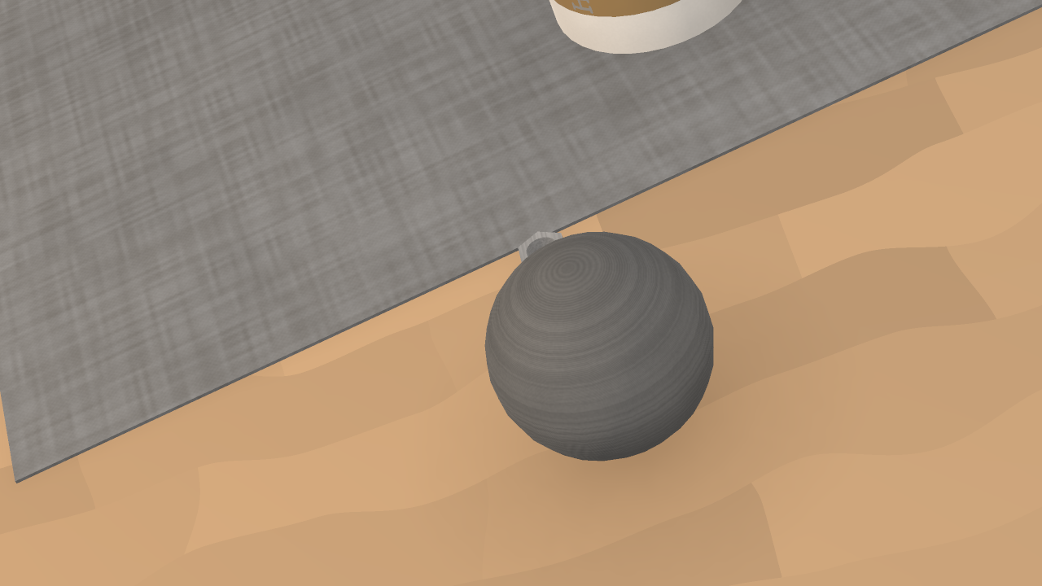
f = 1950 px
the spot at pixel [517, 382]/the spot at pixel [661, 244] farther from lens ... spot at pixel [661, 244]
the ball located at [599, 346] distance from viewpoint (inches) ... 18.0
the spot at pixel [538, 291] z distance from camera (inches) ... 18.3
sensor-to-spot at pixel [567, 246] distance (inches) ... 18.6
closest between the spot at pixel [526, 404] and the spot at pixel [477, 347] ... spot at pixel [526, 404]
estimated 3D distance, the ball located at [599, 346] to the spot at pixel [517, 382] (inches) ... 0.9
estimated 3D distance, the spot at pixel [688, 8] to the spot at pixel [661, 244] (inches) ... 3.5
spatial distance the spot at pixel [526, 404] to the spot at pixel [477, 347] (inches) ... 2.9
